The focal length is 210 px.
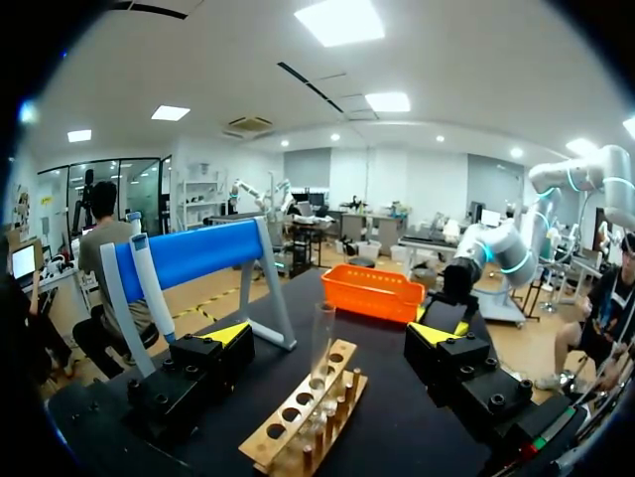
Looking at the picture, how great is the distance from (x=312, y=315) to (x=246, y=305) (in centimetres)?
18.0

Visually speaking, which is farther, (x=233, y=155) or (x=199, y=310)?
(x=233, y=155)

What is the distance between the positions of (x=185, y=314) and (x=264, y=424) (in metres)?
2.05

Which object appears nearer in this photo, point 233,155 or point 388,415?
point 388,415

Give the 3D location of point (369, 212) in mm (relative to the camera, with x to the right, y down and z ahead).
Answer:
(966, -835, 4736)

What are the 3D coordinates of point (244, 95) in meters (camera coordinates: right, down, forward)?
(-1.216, -2.237, 2.316)

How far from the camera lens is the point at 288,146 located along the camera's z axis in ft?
17.52

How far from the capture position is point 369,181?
206.40 inches

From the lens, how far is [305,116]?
132.75 inches

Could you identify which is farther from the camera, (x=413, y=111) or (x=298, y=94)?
(x=413, y=111)

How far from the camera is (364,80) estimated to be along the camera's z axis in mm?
2015

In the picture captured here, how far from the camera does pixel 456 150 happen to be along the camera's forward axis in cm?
396.9

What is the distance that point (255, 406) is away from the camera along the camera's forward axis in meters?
0.25

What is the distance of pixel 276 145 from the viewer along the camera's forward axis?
5167mm

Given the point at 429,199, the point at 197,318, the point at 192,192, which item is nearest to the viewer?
the point at 197,318

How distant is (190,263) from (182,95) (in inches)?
128.16

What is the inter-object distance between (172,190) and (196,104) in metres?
2.22

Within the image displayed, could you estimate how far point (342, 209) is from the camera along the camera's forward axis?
4730 millimetres

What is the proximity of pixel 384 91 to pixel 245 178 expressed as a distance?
4.15m

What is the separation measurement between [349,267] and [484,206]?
517.2cm

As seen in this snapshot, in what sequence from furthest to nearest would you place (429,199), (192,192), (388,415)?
(429,199)
(192,192)
(388,415)

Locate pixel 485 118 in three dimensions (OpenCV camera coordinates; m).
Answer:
(2.517, -2.067, 2.152)

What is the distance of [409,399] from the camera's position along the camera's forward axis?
27.3 centimetres
